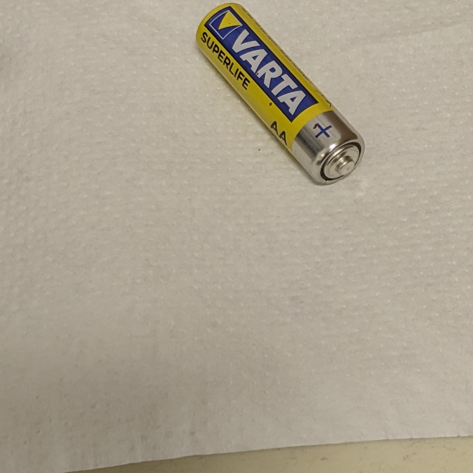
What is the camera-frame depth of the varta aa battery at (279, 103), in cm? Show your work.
Edge pixels: (209, 12), (349, 173)
Real span across the view ≈ 4.8 cm
Apparent span = √((349 − 209)² + (173 − 12)²) = 213 px
Focal length ≈ 1400 px
Distance = focal length × real span / apparent span = 1400 × 4.8 / 213 = 31.5 cm
